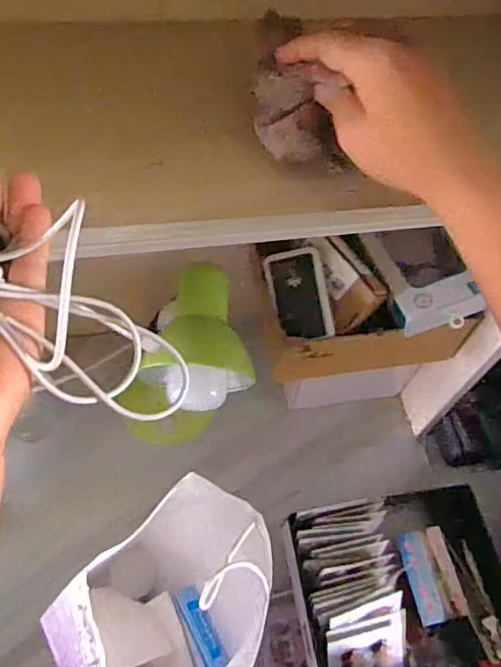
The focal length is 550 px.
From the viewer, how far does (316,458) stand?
79.9cm

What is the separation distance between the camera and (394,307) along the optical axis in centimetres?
58.4

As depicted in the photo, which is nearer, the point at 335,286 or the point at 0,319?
the point at 0,319

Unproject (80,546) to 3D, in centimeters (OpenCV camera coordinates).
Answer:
(-22.1, 27.4, 74.0)

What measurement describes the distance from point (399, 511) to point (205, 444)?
27.7 centimetres

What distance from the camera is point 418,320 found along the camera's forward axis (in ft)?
1.871

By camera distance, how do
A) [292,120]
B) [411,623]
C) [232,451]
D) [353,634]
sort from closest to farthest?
[292,120]
[353,634]
[411,623]
[232,451]

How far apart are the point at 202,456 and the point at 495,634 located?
0.400 metres

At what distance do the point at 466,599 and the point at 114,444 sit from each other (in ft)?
1.522

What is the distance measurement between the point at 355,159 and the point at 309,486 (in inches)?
22.73

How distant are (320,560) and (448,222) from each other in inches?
16.91

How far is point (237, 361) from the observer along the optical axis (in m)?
0.533

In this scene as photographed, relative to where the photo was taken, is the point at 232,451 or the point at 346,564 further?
the point at 232,451

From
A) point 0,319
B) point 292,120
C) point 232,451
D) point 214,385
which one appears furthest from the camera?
point 232,451

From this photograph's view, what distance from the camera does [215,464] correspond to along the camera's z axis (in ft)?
2.630

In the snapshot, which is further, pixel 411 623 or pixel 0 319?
pixel 411 623

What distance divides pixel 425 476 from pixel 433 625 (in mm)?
203

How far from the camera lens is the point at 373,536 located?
0.637m

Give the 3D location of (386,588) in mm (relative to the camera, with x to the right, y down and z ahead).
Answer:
(142, 265, 606)

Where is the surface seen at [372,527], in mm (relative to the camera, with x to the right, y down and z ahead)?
(136, 215, 640)

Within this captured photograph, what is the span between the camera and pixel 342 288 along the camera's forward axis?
58.6 cm

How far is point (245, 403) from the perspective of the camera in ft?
2.659

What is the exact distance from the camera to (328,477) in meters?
0.792
